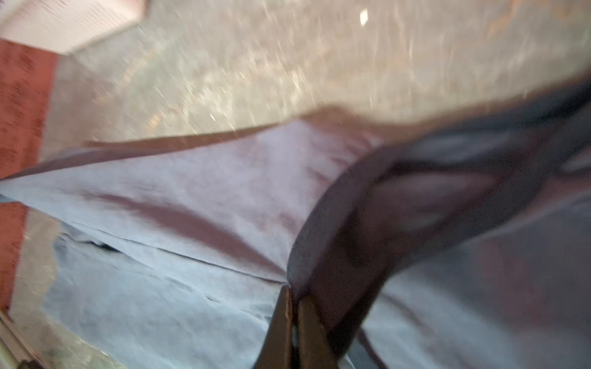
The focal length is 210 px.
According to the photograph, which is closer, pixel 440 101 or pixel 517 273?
pixel 517 273

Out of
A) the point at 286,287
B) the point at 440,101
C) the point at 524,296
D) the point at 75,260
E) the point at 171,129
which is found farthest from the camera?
the point at 75,260

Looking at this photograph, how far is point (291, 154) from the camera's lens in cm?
18.1

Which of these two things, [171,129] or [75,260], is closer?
[171,129]

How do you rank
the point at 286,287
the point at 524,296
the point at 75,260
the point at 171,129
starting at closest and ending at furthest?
the point at 286,287 < the point at 524,296 < the point at 171,129 < the point at 75,260

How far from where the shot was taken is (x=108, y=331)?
0.250 m

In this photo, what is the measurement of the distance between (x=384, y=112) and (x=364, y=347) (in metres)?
0.156

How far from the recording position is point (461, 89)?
0.447 feet

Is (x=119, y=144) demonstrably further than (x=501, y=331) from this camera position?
Yes

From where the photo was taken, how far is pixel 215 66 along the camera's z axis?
24.0 cm

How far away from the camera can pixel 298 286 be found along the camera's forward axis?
0.092 meters

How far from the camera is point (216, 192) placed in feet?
0.674

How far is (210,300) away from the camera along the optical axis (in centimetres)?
18.2

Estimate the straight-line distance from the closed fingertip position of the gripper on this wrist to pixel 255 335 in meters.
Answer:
0.099

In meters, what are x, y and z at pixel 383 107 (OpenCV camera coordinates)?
(0.069, -0.051, 0.156)

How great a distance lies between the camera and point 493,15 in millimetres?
133

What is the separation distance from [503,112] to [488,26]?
56 mm

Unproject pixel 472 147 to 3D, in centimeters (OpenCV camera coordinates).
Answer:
(11.4, -1.9, 13.1)

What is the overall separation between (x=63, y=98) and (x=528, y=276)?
2.324 feet

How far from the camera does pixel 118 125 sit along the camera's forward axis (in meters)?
0.317

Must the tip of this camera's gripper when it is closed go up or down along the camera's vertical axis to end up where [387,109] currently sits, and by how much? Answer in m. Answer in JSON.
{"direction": "up", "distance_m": 0.099}

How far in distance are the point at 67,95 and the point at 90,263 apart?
1.153 ft

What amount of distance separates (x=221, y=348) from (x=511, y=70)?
10.99 inches

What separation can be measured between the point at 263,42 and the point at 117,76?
28.5cm

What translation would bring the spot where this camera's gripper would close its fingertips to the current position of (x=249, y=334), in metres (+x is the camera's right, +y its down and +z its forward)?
(-0.033, 0.065, 0.071)

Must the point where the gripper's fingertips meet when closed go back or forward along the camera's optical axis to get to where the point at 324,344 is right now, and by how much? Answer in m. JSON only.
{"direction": "back", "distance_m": 0.033}

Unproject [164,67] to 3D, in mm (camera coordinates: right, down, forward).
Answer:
(-175, -144, 283)
